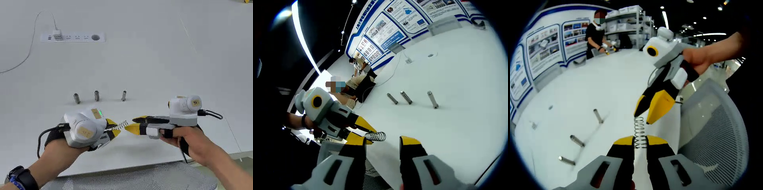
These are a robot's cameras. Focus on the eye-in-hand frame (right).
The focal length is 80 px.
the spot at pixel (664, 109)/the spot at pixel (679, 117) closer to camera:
spot at pixel (664, 109)
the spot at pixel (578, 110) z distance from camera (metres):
0.272
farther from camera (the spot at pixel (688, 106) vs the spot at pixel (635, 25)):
spot at pixel (635, 25)
